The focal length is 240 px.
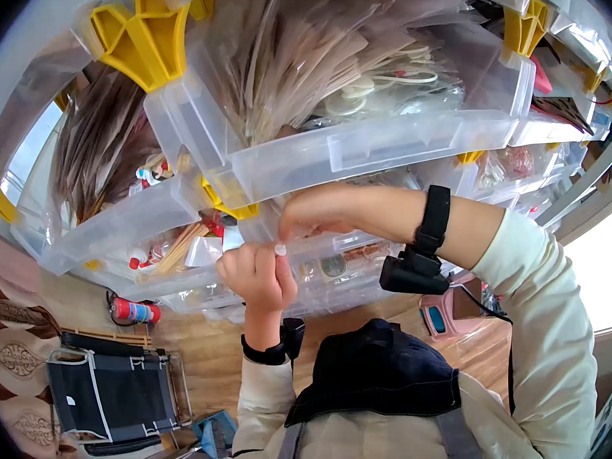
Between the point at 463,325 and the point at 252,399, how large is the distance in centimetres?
112.0

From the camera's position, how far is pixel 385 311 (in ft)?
4.123

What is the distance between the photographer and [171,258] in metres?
0.319

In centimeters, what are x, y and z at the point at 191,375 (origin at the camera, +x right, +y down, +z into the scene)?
(-73.2, 91.9, 117.8)

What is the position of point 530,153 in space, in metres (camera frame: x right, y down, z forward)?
(0.398, -0.138, 0.264)

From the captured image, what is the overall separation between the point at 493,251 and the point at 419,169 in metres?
0.245

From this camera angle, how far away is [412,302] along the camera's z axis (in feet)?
3.975

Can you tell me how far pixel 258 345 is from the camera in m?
0.295

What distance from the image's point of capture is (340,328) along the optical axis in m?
1.344

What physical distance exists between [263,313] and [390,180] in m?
0.294

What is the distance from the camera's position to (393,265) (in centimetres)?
21.3

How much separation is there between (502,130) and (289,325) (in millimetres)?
373

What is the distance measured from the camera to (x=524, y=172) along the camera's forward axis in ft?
0.982

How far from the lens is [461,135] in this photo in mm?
157

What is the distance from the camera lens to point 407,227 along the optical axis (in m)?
0.208

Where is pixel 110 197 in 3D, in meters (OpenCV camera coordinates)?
(-0.243, -0.040, 0.221)
